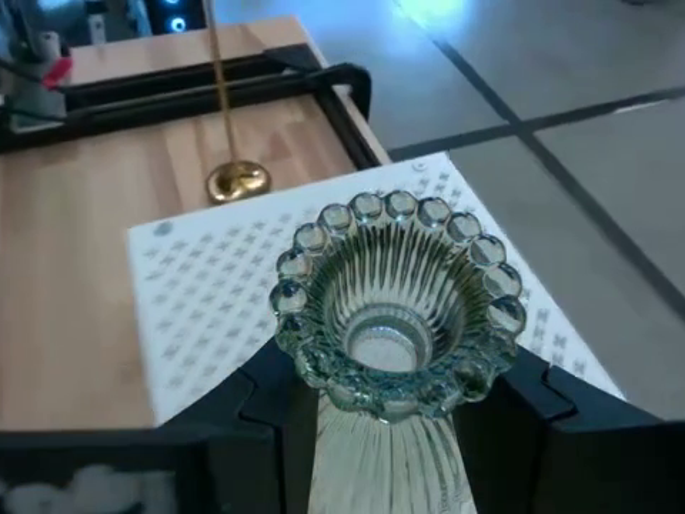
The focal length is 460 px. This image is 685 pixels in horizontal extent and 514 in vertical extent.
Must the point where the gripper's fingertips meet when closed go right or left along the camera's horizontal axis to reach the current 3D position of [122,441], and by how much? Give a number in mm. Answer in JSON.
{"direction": "left", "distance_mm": 27}

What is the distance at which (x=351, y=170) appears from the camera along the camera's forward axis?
0.506 m

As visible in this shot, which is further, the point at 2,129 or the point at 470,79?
the point at 470,79

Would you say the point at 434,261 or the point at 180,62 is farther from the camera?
the point at 180,62

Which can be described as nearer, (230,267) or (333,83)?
(230,267)

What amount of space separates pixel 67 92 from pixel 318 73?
28.8 centimetres

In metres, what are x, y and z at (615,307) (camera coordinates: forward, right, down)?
(1.391, 0.828, 0.153)

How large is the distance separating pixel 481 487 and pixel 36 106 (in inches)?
22.37

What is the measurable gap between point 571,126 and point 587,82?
1.217ft

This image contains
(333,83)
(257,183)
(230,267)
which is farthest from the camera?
(333,83)

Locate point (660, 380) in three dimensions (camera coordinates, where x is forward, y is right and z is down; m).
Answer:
(1.258, 0.873, 0.339)

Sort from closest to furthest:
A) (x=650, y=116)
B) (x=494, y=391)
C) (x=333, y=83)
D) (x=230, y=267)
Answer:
(x=494, y=391) < (x=230, y=267) < (x=333, y=83) < (x=650, y=116)

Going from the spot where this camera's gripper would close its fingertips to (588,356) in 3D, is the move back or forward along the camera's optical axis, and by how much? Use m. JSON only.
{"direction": "forward", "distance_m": 0.132}

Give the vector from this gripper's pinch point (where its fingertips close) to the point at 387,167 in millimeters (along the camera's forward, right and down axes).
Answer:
(207, 20, -79)

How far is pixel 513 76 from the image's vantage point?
2105mm

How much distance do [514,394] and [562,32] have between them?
2819 mm

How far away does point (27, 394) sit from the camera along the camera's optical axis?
0.349 meters

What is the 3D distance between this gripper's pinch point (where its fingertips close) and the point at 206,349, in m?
0.150

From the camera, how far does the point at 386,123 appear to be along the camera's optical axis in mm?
1871

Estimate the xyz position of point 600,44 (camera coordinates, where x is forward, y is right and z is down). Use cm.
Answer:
(230.7, 130.2, -107.1)

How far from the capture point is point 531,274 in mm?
267

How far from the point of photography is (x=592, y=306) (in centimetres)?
139.1

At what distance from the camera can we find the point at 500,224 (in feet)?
5.143

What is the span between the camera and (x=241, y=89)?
0.556m

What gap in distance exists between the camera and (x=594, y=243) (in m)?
1.536

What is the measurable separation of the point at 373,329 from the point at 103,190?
46.2 centimetres

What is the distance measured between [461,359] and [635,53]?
282.5cm
